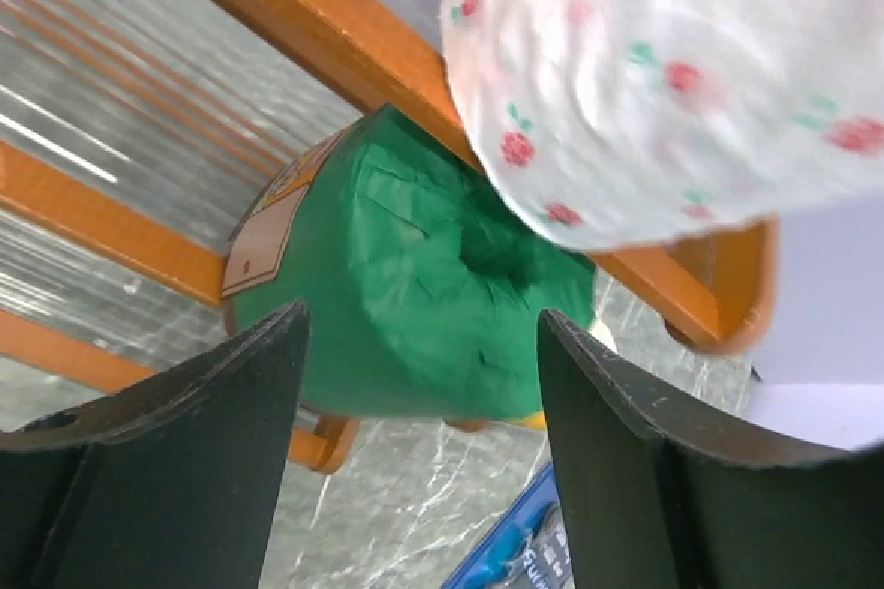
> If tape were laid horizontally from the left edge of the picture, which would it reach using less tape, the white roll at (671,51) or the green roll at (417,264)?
the green roll
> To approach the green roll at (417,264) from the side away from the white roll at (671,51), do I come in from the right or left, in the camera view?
left
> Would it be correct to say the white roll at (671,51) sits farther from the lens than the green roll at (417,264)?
no
